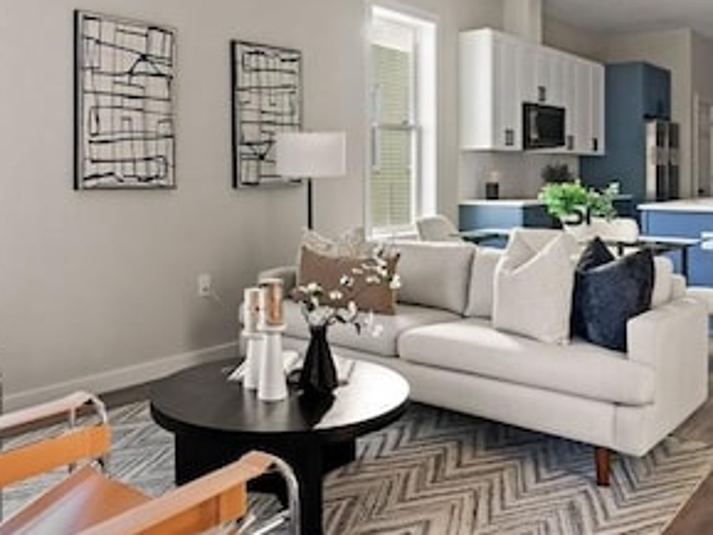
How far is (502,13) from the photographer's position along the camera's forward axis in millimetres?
7175

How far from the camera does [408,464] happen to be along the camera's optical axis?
3.19 m

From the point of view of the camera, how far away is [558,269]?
319cm

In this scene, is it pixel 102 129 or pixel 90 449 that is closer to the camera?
pixel 90 449

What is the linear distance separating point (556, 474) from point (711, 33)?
7774mm

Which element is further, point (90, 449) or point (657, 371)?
point (657, 371)

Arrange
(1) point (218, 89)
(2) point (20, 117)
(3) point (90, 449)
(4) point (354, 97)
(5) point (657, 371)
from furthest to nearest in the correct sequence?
(4) point (354, 97), (1) point (218, 89), (2) point (20, 117), (5) point (657, 371), (3) point (90, 449)

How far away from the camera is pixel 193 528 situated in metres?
1.65

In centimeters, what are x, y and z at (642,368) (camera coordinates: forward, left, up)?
(294, -103, -35)

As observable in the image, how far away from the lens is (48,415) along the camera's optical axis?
6.96 ft

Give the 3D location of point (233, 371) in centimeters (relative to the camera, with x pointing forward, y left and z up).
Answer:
(299, 46, -37)

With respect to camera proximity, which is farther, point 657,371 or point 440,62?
point 440,62

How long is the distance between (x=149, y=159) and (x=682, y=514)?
2.95 m

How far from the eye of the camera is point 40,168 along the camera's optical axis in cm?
371

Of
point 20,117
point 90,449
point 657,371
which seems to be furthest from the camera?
point 20,117

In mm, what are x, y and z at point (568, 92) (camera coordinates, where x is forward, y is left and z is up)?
(7653, -2065, 1719)

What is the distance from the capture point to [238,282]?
482 cm

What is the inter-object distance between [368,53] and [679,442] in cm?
335

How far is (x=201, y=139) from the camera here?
4.47 metres

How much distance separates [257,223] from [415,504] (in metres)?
2.45

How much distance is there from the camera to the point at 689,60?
898 centimetres

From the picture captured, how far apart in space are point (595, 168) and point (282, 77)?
4914mm

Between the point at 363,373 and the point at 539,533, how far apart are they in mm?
802
